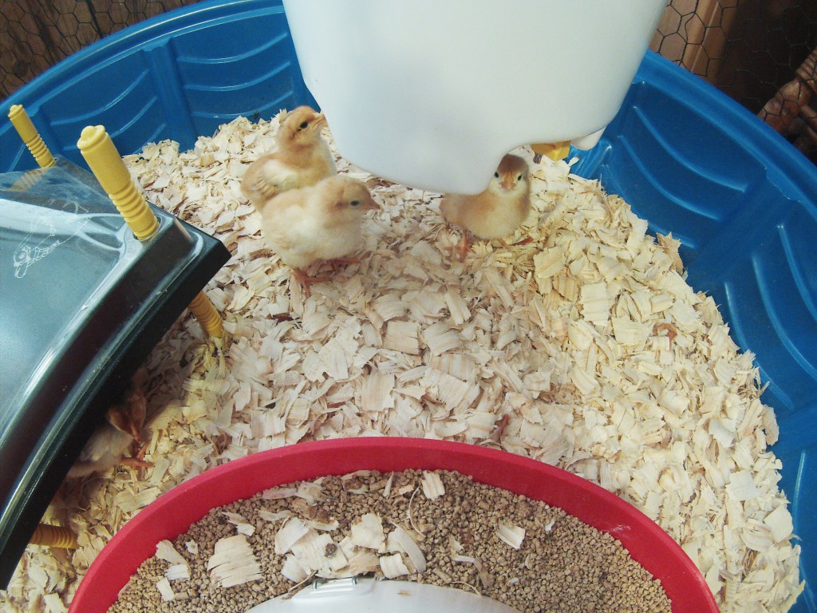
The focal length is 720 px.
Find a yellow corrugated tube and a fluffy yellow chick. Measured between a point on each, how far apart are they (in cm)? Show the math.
Yellow corrugated tube: at (116, 180), depth ≈ 43.1 cm
Fluffy yellow chick: at (317, 223), depth ≈ 54.6 cm
Gap in the image plane ≈ 10.5 cm
Depth gap = 54.6 - 43.1 = 11.5 cm
Total distance = √(gap in the image plane² + depth gap²) = √(10.5² + 11.5²) = 15.6 cm
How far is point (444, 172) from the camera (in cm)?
35.4
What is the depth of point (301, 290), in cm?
62.4
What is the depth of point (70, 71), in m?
0.655
